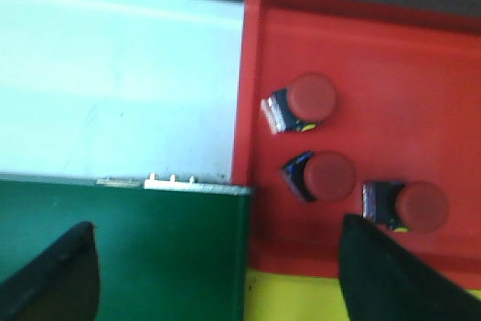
Q: Relative to the gripper, how far over to the left or right is the red tray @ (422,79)?
A: 18.2 centimeters to the right
Q: how far ahead of the gripper tips is the red tray along its axis
A: about 30.8 centimeters
